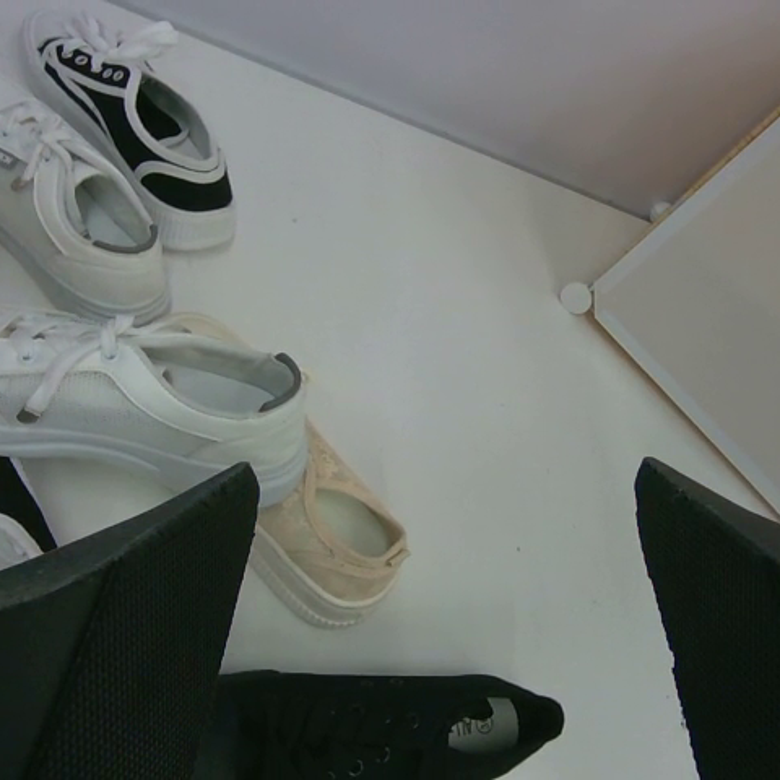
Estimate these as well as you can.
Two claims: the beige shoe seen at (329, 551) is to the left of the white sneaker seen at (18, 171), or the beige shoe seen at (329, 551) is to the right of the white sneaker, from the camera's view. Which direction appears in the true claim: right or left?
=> right
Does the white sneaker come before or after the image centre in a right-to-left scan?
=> after
